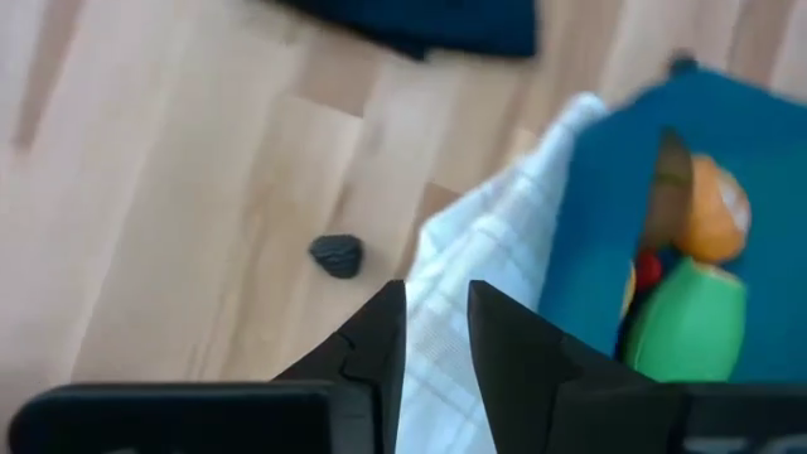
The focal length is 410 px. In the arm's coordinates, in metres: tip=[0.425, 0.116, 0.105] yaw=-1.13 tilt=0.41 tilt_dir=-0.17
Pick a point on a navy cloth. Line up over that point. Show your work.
Navy cloth: at (474, 25)
Going straight down, the gripper lands at: (373, 262)
Offset right in the picture ≈ 0.055 m
Offset up in the picture ≈ 0.131 m
Picture right, in the arm's axes = (cos(yaw), sin(yaw)) = (cos(-1.13), sin(-1.13)) = (0.427, -0.904)
Picture up, in the arm's axes = (-sin(yaw), cos(yaw)) = (0.904, 0.427)
Move = offset right × picture right + offset up × picture up = 0.055 × (0.427, -0.904) + 0.131 × (0.904, 0.427) = (0.142, 0.006) m
Goal = tip + move = (0.425, 0.116) + (0.142, 0.006) = (0.567, 0.122) m
Distance to move = √(0.142² + 0.006²) = 0.142 m
Lined up before moving (within 0.02 m)? 0.142 ≥ 0.02, so no
